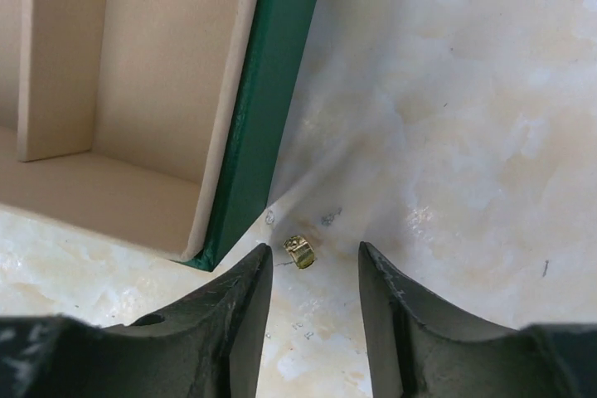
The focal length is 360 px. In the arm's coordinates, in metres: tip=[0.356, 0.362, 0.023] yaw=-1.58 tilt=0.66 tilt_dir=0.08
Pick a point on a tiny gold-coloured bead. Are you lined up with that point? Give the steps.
Tiny gold-coloured bead: at (298, 248)
Spot straight below the gripper: (315, 248)
Error right in the image: about -0.007 m
Error up in the image: about 0.000 m
Image right, in the arm's axes = (cos(yaw), sin(yaw)) = (cos(-1.58), sin(-1.58)) = (-0.009, -1.000)
Image up, in the arm's axes = (-sin(yaw), cos(yaw)) = (1.000, -0.009)
Move = error right * image right + error up * image up = -0.007 * (-0.009, -1.000) + 0.000 * (1.000, -0.009) = (0.000, 0.007) m
Goal = tip + move = (0.356, 0.362) + (0.000, 0.007) = (0.356, 0.369) m
Length of the move = sqrt(0.000^2 + 0.007^2) = 0.007 m
Lined up (within 0.02 m)? 0.007 < 0.02, so yes
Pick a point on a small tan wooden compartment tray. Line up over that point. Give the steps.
Small tan wooden compartment tray: at (105, 76)
Spot straight below the gripper: (315, 248)
Error right in the image: about -0.081 m
Error up in the image: about 0.069 m
Image right, in the arm's axes = (cos(yaw), sin(yaw)) = (cos(-1.58), sin(-1.58)) = (-0.009, -1.000)
Image up, in the arm's axes = (-sin(yaw), cos(yaw)) = (1.000, -0.009)
Move = error right * image right + error up * image up = -0.081 * (-0.009, -1.000) + 0.069 * (1.000, -0.009) = (0.070, 0.080) m
Goal = tip + move = (0.356, 0.362) + (0.070, 0.080) = (0.426, 0.442) m
Length of the move = sqrt(0.070^2 + 0.080^2) = 0.106 m
Lined up already (within 0.02 m)? 0.106 >= 0.02, so no
